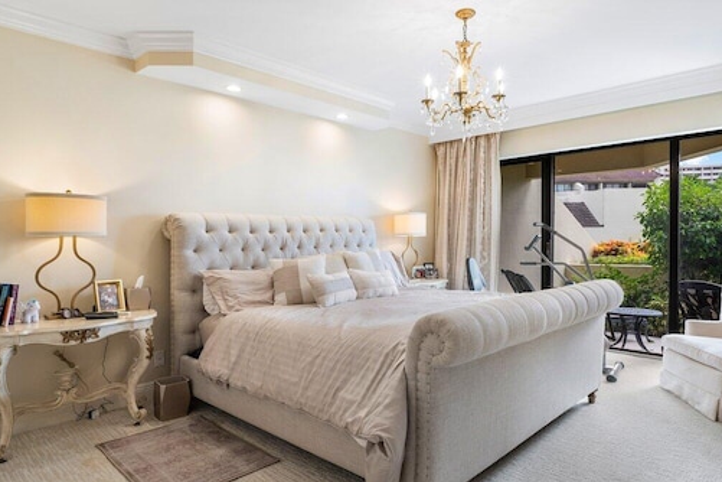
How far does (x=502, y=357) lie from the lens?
7.62ft

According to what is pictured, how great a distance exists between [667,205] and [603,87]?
1375 mm

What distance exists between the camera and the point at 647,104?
167 inches

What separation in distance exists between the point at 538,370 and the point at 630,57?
8.72ft

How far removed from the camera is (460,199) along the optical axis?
5.70 m

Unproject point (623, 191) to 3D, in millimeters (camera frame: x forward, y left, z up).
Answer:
(4881, -2864, 543)

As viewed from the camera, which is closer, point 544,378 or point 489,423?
point 489,423

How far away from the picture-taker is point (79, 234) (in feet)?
9.41

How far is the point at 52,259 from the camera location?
3.12 metres

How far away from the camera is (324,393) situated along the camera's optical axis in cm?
226

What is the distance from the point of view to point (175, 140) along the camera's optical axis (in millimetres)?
3708

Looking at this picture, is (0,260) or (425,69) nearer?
(0,260)

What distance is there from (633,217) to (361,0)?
3742 millimetres

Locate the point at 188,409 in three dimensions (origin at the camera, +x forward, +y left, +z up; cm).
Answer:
(326, 120, -117)

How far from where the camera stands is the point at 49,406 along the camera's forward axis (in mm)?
2845

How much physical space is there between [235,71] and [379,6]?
1.35 meters

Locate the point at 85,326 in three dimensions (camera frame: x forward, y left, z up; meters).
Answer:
(2.72, 1.58, -0.49)

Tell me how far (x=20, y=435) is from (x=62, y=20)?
2679mm

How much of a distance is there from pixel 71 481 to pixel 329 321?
59.4 inches

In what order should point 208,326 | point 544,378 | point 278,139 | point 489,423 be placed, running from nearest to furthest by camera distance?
point 489,423, point 544,378, point 208,326, point 278,139

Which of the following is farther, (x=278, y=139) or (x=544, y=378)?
(x=278, y=139)

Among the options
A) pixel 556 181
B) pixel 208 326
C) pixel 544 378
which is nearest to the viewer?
pixel 544 378

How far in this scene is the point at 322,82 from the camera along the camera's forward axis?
421 cm
